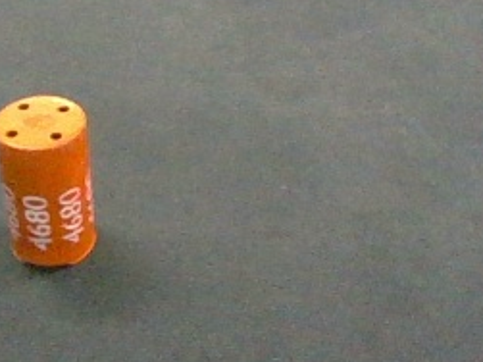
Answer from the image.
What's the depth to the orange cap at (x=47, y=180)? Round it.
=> Approx. 0.36 meters
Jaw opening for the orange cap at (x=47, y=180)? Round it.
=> Approx. 0.04 meters
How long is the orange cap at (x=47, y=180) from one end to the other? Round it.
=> Approx. 0.09 meters
